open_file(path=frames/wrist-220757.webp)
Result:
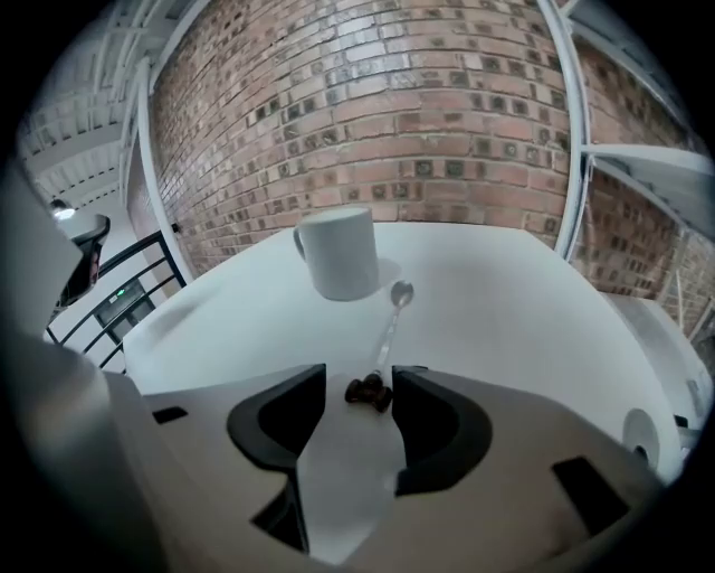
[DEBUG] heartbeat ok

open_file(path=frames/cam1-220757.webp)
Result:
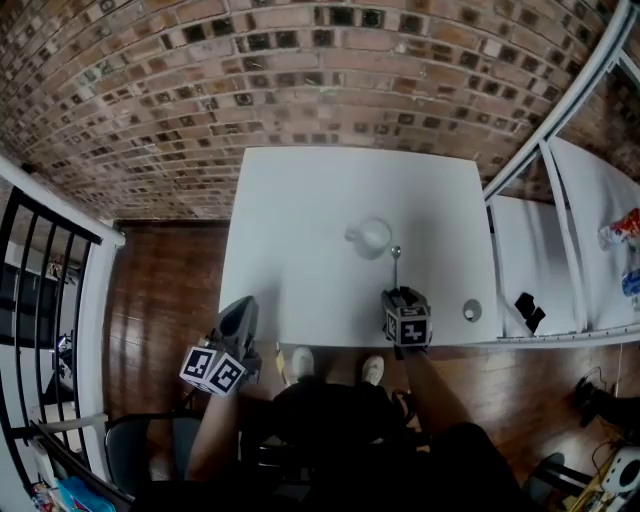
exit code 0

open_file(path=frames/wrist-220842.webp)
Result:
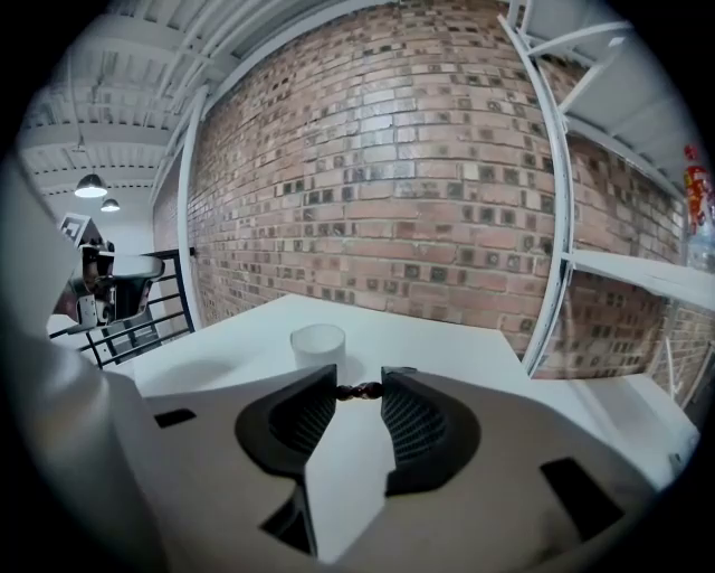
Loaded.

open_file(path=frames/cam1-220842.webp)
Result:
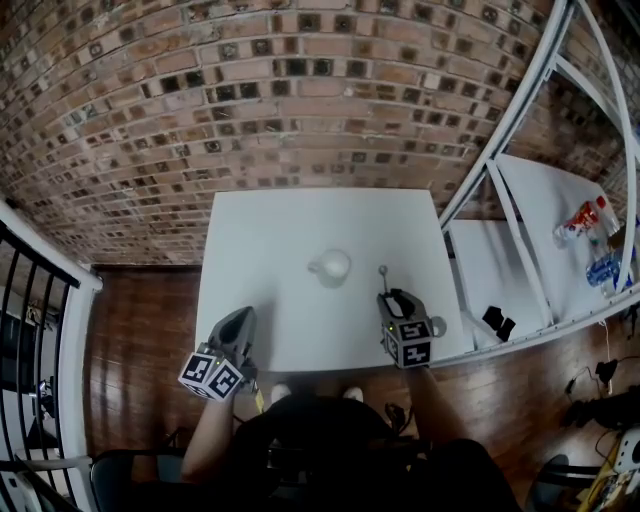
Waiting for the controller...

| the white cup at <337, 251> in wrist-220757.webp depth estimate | 16.0 centimetres |
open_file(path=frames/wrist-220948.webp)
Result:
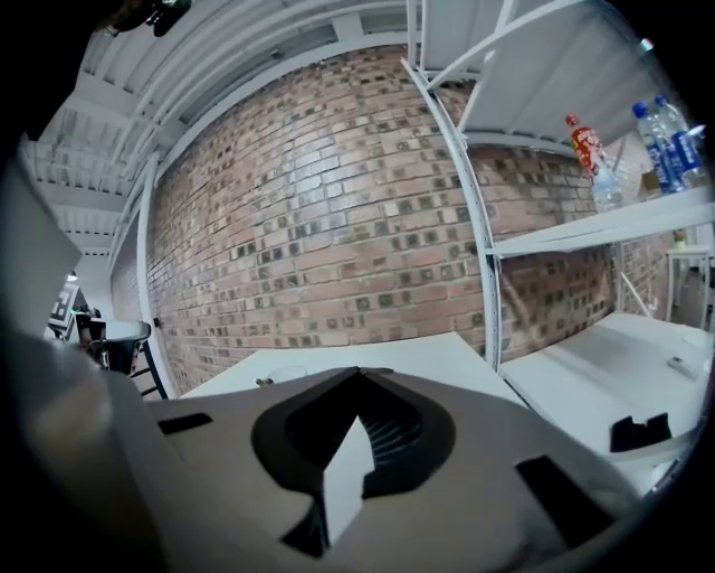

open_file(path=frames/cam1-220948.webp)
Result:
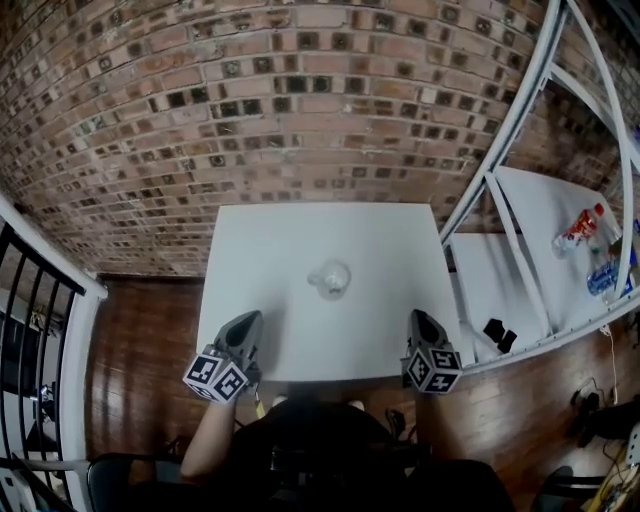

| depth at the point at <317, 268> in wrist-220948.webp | 60.9 centimetres |
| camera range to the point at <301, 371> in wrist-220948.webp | 29.2 centimetres |
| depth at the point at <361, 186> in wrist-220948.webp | 55.7 centimetres |
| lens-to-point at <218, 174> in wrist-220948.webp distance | 69.5 centimetres |
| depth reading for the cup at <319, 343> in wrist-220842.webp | 28.2 centimetres |
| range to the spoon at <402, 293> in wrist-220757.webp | 19.5 centimetres |
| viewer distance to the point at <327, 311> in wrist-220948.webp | 61.1 centimetres |
